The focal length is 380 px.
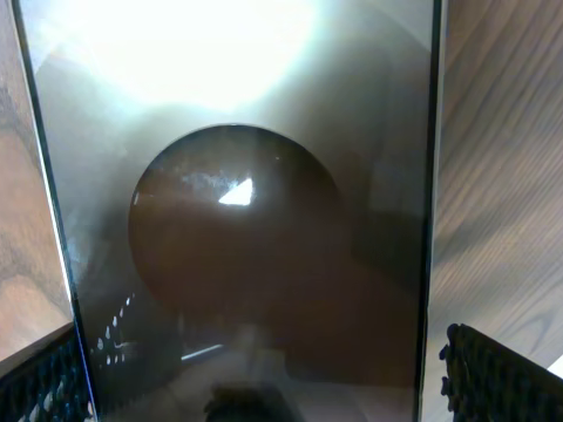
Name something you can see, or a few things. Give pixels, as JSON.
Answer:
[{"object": "phone", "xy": [235, 235]}]

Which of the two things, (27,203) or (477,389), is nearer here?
(477,389)

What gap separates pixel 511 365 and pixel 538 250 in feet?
0.98

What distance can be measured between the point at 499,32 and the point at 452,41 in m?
0.03

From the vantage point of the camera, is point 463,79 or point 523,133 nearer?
point 463,79

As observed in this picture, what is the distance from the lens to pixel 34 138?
171 mm

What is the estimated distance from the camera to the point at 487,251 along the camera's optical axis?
30.4 cm

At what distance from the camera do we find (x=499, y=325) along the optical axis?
39.3cm

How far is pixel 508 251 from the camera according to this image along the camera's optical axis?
31.0cm

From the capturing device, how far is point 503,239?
0.30 metres

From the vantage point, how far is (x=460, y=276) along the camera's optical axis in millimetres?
318

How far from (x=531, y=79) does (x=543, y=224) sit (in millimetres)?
139

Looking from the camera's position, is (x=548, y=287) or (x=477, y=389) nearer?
(x=477, y=389)

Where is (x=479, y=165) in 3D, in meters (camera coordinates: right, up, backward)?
(0.125, 0.029, -0.242)

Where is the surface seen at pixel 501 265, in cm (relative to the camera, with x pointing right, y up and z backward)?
(18.6, -4.6, -32.1)

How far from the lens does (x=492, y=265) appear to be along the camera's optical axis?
1.042 ft

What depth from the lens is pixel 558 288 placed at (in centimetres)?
37.0

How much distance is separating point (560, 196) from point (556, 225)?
35 mm
